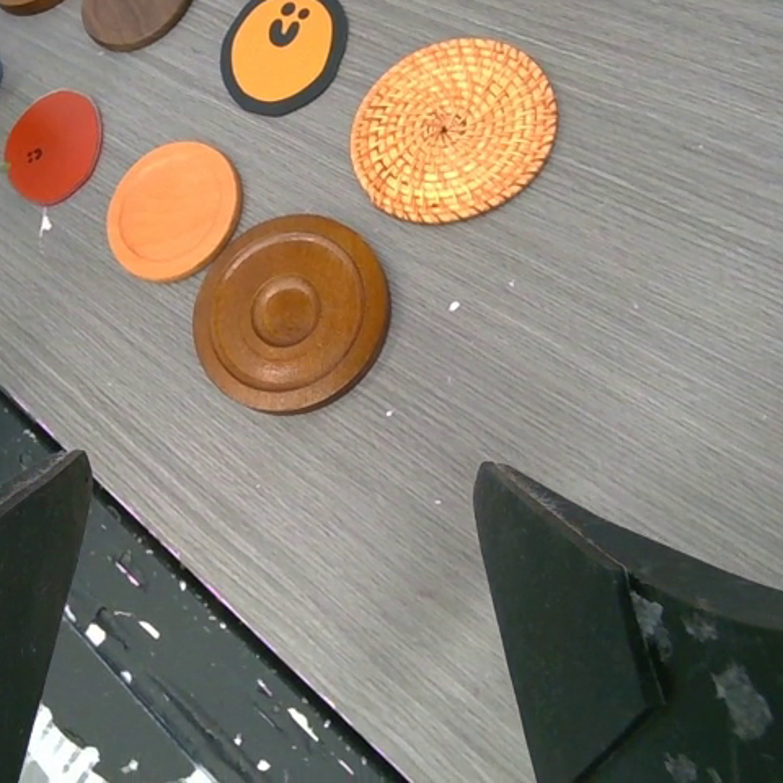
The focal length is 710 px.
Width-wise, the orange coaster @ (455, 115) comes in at four inches.
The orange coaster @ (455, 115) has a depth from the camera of fifteen inches.
